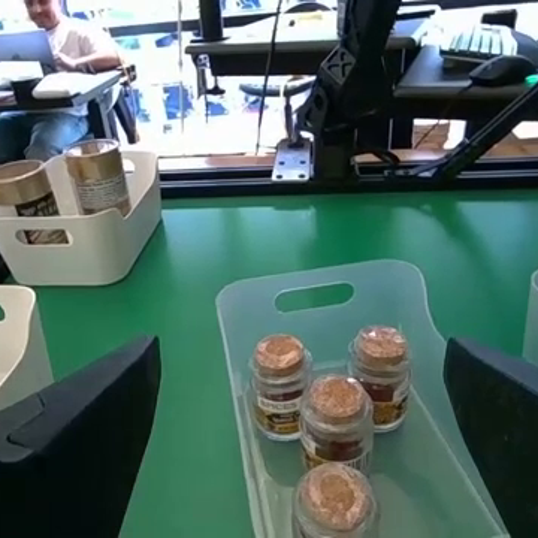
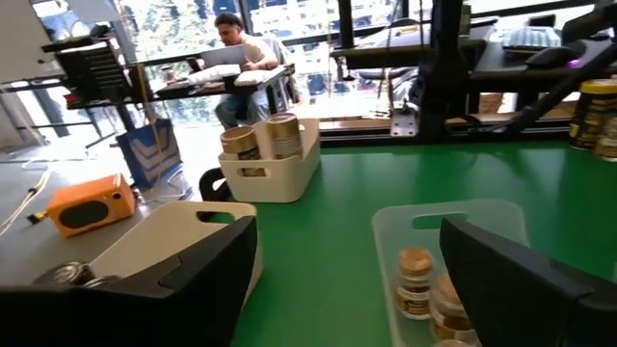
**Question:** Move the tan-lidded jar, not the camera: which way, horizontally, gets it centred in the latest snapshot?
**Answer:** Left

